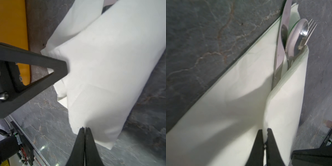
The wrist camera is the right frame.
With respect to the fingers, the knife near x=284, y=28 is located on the right.
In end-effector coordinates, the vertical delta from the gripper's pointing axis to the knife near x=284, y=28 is 9.0 cm up.
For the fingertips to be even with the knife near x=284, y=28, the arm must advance 6.1 cm.
